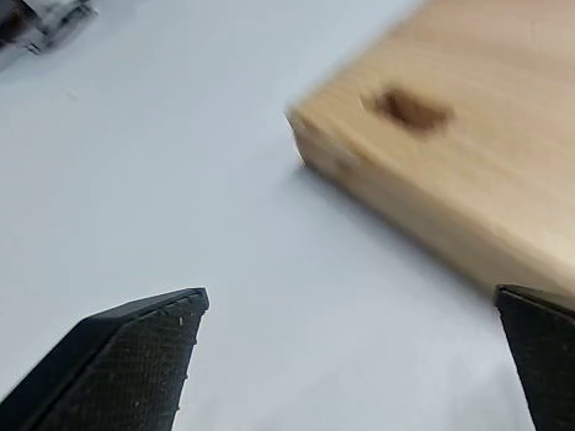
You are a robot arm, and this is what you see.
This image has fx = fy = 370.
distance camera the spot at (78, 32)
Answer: 53.5 cm
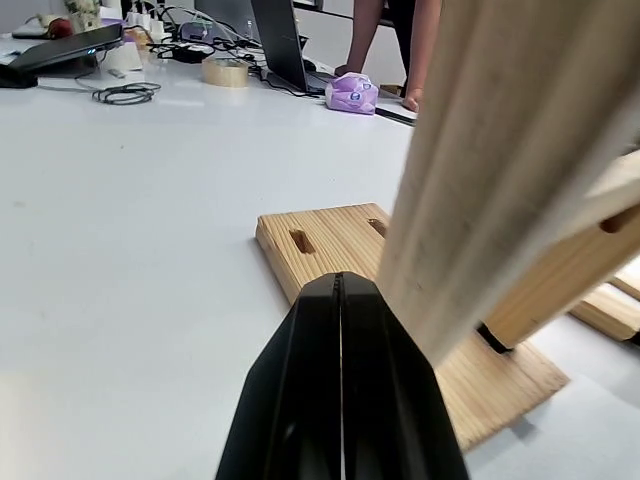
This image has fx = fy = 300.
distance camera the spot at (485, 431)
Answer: 15.9 cm
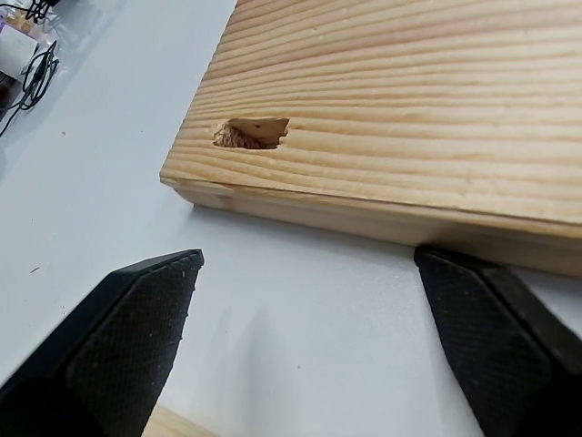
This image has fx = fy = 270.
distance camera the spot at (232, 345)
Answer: 10.8 cm
